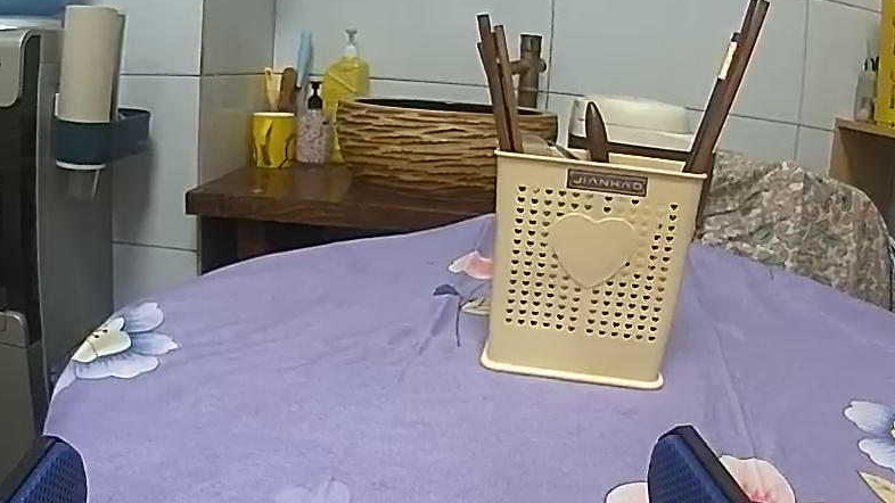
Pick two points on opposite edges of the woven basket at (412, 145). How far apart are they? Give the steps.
Real size ~ 13.9 cm
Edges: (414, 190), (420, 100)
Size in pixels = sqrt((420 - 414)**2 + (190 - 100)**2) = 90 px
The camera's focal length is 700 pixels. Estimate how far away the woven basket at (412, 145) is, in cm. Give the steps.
Distance = focal length * real size / size in pixels = 700 * 13.9 / 90 = 108.1 cm
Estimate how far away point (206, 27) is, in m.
1.101
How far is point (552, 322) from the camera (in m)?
0.465
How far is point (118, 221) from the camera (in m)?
1.178
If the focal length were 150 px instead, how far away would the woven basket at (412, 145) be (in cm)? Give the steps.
Distance = focal length * real size / size in pixels = 150 * 13.9 / 90 = 23.2 cm
